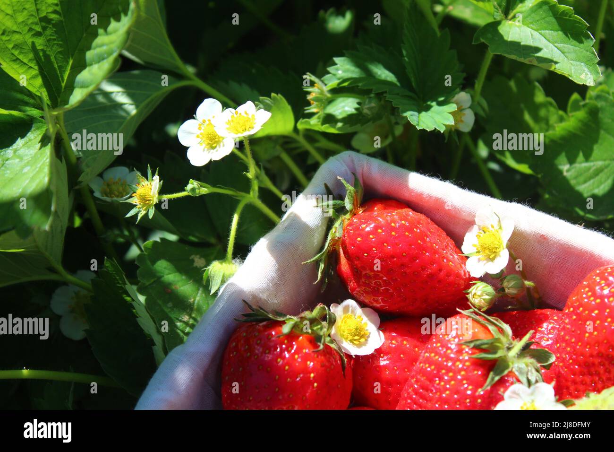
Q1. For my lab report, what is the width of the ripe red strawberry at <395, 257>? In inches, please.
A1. 1.2

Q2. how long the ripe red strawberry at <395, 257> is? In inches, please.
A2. 2.0

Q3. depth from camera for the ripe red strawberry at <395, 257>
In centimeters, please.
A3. 26.9

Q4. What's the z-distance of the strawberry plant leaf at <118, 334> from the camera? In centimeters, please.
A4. 29.6

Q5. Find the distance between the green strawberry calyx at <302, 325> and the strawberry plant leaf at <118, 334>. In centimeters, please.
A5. 6.7

